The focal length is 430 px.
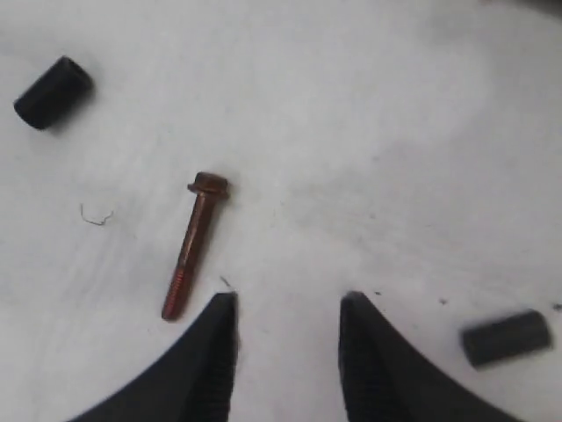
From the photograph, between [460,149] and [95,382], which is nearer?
[460,149]

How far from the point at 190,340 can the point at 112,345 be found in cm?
14.8

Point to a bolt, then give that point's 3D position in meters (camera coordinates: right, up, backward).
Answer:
(198,243), at (-0.038, -0.022, -0.187)

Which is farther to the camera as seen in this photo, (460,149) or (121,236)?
(121,236)

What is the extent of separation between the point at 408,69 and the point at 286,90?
5.2cm

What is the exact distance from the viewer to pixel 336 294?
0.633 ft

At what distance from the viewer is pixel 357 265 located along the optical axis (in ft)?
0.626

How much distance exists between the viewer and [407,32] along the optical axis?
7.04 inches

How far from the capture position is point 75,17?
0.650 ft

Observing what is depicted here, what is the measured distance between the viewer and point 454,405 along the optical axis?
65 mm

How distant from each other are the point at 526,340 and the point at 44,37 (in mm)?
247

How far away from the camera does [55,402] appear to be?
213mm

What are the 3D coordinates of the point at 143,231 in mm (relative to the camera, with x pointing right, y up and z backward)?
(-67, -18, -202)

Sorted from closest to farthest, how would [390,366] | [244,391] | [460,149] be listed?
[390,366] → [460,149] → [244,391]

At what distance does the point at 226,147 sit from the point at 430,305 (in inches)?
4.49

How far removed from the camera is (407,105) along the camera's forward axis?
182 millimetres

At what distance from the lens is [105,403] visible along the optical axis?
0.205 feet

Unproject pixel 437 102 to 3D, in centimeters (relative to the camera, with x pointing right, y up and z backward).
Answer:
(6.3, 3.8, -18.0)
